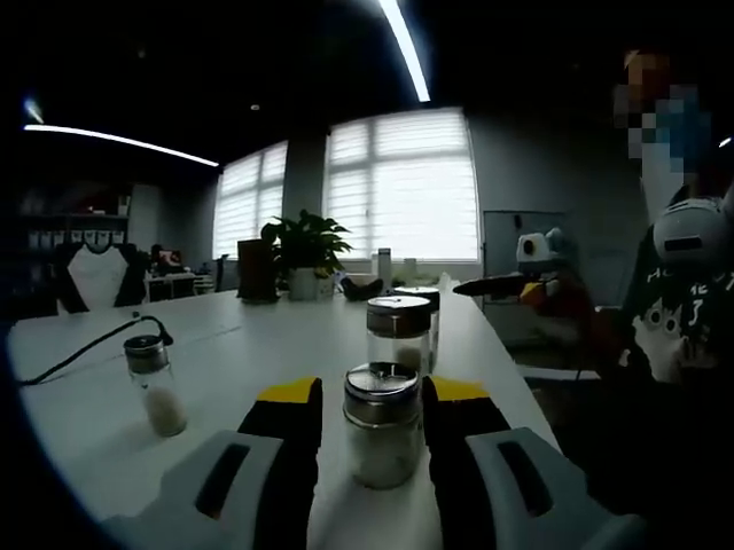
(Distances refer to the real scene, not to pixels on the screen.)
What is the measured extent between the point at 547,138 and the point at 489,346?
268.3cm

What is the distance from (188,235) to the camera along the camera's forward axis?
3.824 metres

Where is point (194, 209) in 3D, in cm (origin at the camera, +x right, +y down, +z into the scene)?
(-362.7, -128.2, 376.2)

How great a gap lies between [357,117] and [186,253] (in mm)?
4155

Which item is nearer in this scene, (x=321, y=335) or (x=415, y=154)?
(x=321, y=335)

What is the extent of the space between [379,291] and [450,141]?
215.2cm

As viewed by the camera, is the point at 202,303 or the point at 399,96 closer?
the point at 202,303

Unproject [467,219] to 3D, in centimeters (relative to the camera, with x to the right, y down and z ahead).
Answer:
(92.7, -53.7, 227.4)

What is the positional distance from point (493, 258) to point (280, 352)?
79.78 inches

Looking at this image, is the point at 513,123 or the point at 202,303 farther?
the point at 513,123

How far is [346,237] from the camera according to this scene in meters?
2.760

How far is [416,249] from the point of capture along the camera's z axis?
2485mm

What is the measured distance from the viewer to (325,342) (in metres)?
0.450

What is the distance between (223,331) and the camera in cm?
46.3

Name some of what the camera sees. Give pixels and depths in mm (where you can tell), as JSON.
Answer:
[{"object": "person", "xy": [688, 287]}, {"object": "potted plant", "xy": [304, 246], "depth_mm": 934}, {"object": "white table", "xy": [241, 344], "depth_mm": 396}, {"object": "black cable", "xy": [92, 344]}, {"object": "small glass seasoning bottle", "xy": [382, 430]}]

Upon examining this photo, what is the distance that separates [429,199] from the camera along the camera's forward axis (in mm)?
2400

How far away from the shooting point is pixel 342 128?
8.900ft

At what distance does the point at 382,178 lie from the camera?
2573mm
